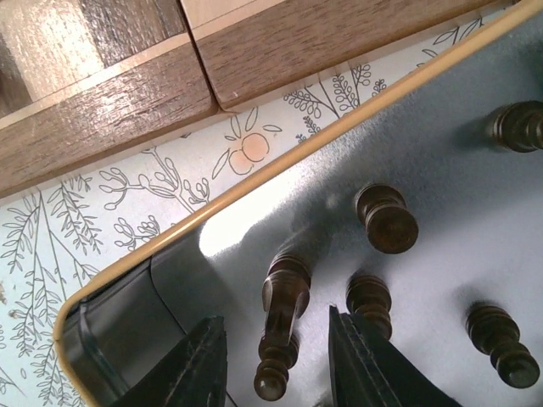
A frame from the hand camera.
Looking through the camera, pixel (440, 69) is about 3 in away.
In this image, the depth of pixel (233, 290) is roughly 6 in.
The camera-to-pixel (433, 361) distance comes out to 5 in.
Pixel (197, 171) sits 6 in from the camera.
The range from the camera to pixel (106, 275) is 4 in.
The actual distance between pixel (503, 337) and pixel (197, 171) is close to 5 in.
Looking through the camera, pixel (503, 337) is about 5 in away.
